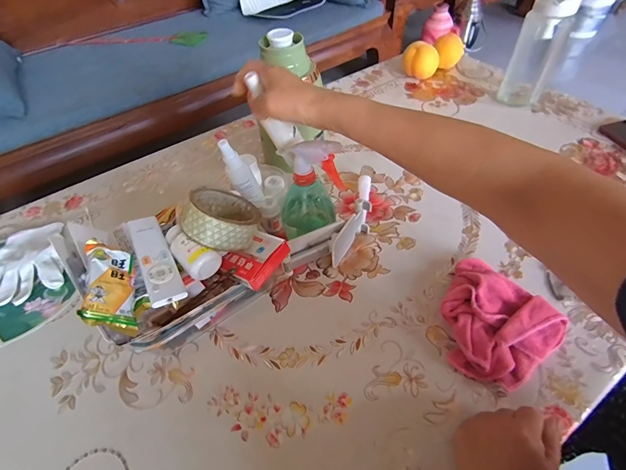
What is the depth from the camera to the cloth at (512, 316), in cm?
41.3
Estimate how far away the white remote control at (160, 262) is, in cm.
38.1
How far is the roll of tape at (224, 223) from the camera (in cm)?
41.0
